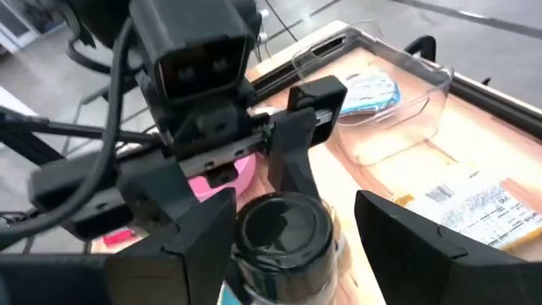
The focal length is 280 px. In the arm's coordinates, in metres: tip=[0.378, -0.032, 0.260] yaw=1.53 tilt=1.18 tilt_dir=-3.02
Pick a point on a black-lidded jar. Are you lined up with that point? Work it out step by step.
Black-lidded jar: pixel (283, 252)
Going straight down, the gripper lands at: (306, 215)
Error right in the image ~ -0.008 m
Error up in the image ~ -0.018 m
Image right, in the arm's axes = (cos(yaw), sin(yaw)) = (cos(1.53), sin(1.53)) = (0.041, 0.999)
Image up, in the arm's axes = (-sin(yaw), cos(yaw)) = (-0.999, 0.041)
Move = error right * image right + error up * image up = -0.008 * (0.041, 0.999) + (-0.018) * (-0.999, 0.041) = (0.018, -0.009) m
Goal = tip + move = (0.378, -0.032) + (0.018, -0.009) = (0.396, -0.041) m
Distance to move = sqrt(0.018**2 + (-0.009)**2) = 0.02012 m
Lined up (within 0.02 m)? 0.02012 >= 0.02, so no
